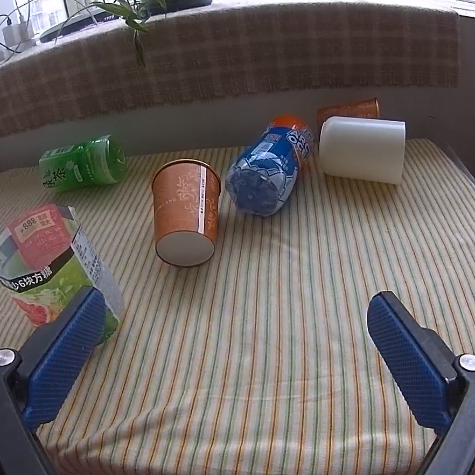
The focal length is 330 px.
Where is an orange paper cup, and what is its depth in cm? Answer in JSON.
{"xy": [186, 216], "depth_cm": 27.8}
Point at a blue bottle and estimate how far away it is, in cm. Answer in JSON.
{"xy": [271, 173], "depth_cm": 31.5}
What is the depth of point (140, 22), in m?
0.401
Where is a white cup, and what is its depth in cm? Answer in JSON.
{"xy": [363, 148], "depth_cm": 34.0}
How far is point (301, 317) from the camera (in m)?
0.242
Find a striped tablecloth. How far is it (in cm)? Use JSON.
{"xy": [339, 278], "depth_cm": 26.7}
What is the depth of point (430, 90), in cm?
44.4
